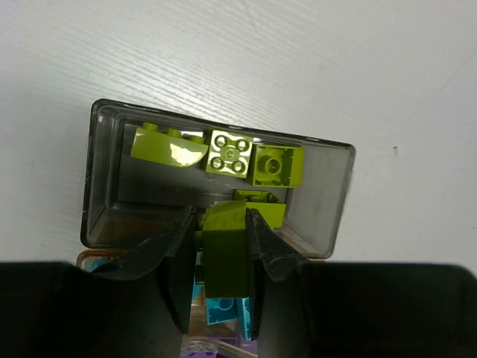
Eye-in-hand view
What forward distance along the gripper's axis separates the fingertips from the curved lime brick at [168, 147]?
5.4 cm
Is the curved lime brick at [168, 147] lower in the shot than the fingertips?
no
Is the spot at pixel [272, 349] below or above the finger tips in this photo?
below
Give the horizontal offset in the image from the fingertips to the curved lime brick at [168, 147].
3.7 cm left
